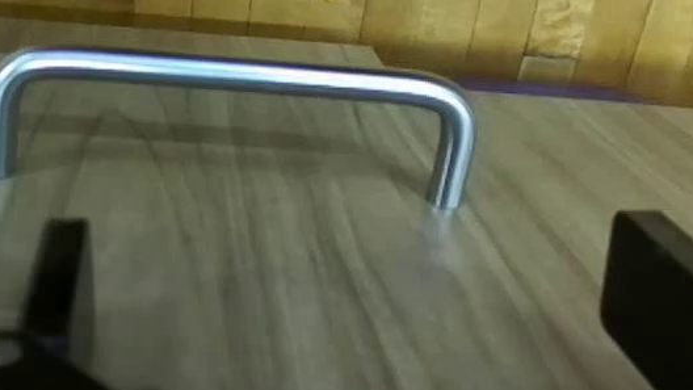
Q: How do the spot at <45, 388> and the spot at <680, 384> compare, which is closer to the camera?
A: The spot at <45, 388>.
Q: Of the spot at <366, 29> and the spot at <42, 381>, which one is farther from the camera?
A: The spot at <366, 29>.
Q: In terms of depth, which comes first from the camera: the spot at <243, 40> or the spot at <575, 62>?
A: The spot at <243, 40>.
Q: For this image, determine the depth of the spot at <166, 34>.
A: Approx. 84.3 cm.
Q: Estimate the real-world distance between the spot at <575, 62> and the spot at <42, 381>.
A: Approx. 100.5 cm.
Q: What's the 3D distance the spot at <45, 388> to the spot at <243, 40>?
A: Approx. 79.2 cm.
